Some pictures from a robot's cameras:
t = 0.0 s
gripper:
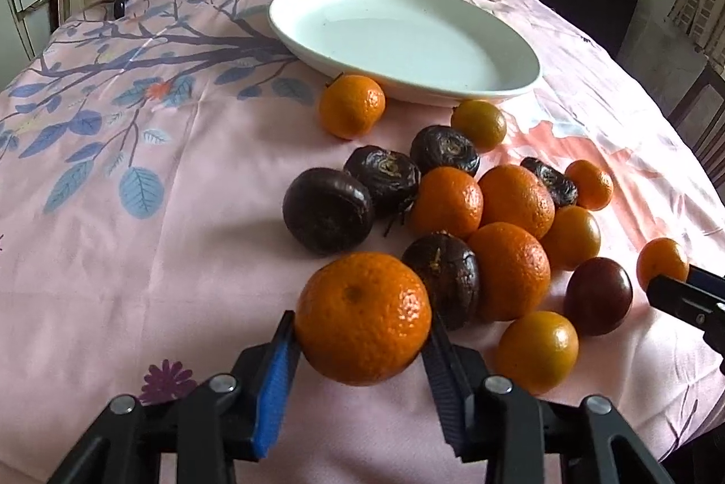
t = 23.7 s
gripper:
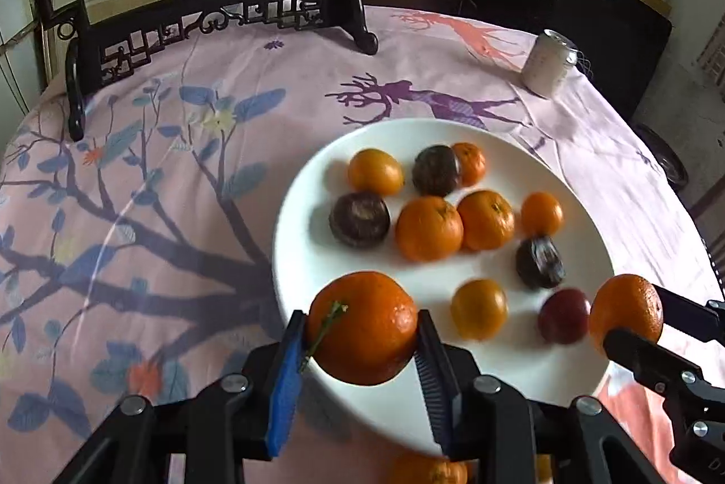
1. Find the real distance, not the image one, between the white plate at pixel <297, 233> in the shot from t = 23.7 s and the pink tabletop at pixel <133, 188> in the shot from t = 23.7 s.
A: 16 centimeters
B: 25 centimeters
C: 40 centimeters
A
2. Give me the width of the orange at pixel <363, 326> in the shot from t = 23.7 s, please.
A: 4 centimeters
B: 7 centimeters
A
